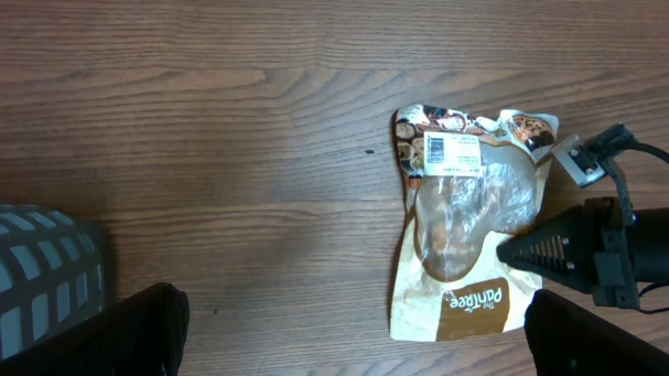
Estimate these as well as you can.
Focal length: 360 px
Operator: what's the side-to-side gap from the fingers to the white label sticker at (452, 149)
Reply in plain English.
Robot: Roughly 90 mm to the right for the white label sticker at (452, 149).
Operator: How far forward along the approach axis does the white label sticker at (452, 149) sit relative to the gripper's fingertips? Reply in plain English.
Robot: Roughly 238 mm.
